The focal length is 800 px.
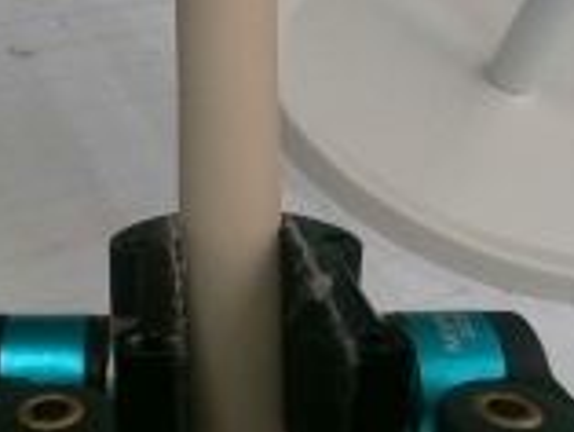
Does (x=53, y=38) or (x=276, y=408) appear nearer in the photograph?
(x=276, y=408)

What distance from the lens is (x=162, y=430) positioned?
0.07 meters

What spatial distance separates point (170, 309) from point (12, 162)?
0.20 meters

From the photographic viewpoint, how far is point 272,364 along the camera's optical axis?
9.3 centimetres

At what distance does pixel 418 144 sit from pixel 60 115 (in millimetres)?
129

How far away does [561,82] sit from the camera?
13.83 inches

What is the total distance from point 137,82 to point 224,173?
0.22 meters

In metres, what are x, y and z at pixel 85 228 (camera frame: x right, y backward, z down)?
(-0.064, -0.245, 0.004)

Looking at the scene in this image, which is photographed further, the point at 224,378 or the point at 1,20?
the point at 1,20

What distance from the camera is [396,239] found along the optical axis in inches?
10.84

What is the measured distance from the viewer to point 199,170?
0.09 metres

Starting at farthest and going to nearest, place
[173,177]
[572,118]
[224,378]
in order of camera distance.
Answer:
[572,118]
[173,177]
[224,378]

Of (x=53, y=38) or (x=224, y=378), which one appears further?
(x=53, y=38)

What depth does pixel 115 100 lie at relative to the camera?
292 mm

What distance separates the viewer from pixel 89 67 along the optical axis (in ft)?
0.99

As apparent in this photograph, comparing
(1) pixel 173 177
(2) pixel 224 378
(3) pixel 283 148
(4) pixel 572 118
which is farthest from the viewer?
(4) pixel 572 118

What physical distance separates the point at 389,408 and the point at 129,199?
195mm

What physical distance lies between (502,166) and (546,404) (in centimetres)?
23.8

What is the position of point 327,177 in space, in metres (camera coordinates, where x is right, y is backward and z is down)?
(0.012, -0.282, -0.013)

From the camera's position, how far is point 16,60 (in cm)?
29.4

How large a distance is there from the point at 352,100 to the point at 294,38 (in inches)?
1.58

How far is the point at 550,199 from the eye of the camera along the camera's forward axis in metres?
0.29

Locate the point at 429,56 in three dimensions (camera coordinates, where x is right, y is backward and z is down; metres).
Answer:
(0.056, -0.342, -0.064)
